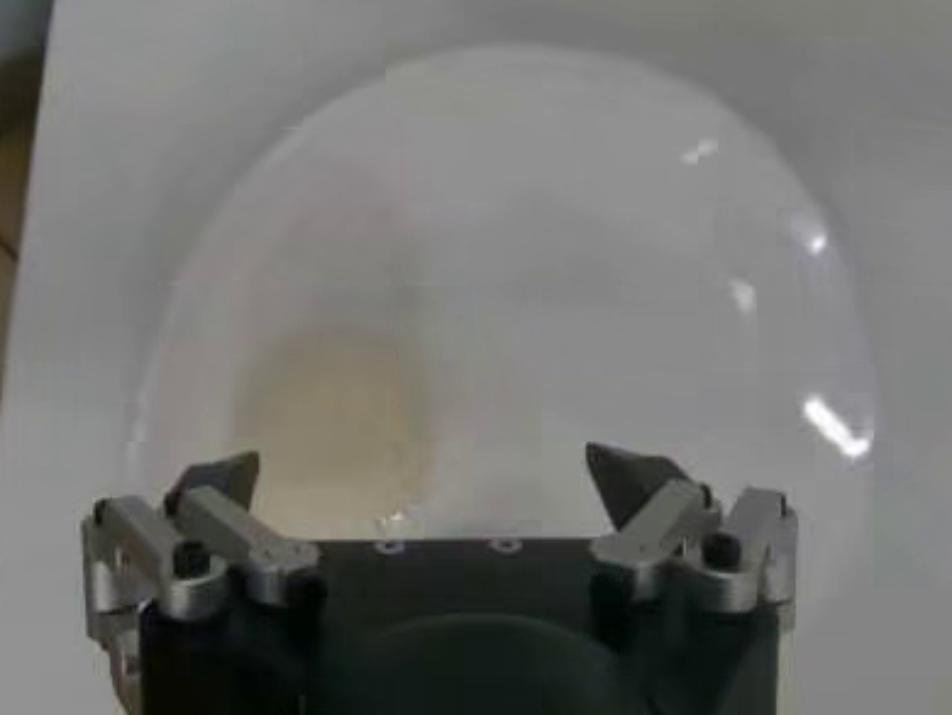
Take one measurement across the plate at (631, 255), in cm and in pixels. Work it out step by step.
Real size ≈ 29.1 cm
Edges: (187, 261), (865, 350)
Size in pixels = √((865 − 187)² + (350 − 261)²) = 684 px
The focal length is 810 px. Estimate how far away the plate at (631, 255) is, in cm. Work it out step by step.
Depth = focal length × real size ÷ size in pixels = 810 × 29.1 ÷ 684 = 34.5 cm
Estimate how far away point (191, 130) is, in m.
0.320
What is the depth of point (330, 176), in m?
0.314
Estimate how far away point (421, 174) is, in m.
0.326
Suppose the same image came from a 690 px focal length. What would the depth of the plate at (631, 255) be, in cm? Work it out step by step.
Depth = focal length × real size ÷ size in pixels = 690 × 29.1 ÷ 684 = 29.4 cm
